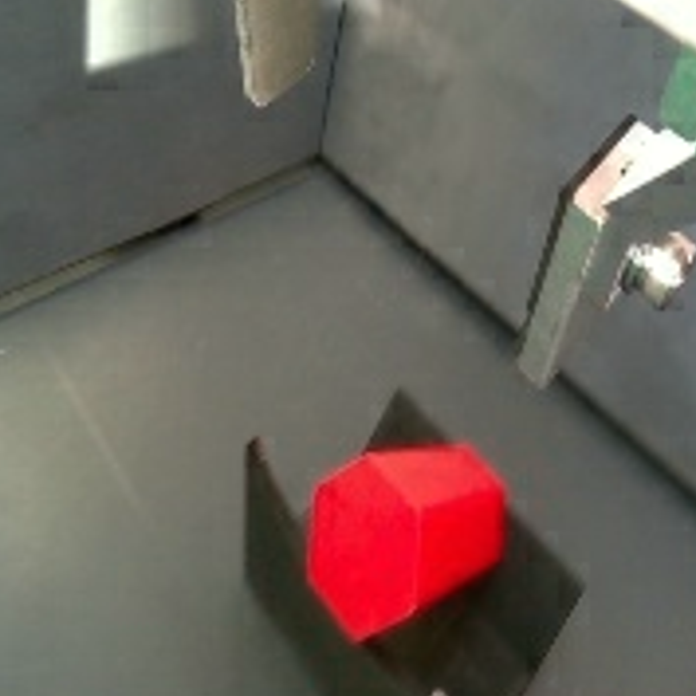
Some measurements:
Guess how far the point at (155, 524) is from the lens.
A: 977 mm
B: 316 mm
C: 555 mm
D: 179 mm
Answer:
B
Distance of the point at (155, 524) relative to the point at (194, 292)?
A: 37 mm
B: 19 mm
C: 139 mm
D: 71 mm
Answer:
C
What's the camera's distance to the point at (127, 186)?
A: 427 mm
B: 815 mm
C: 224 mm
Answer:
A
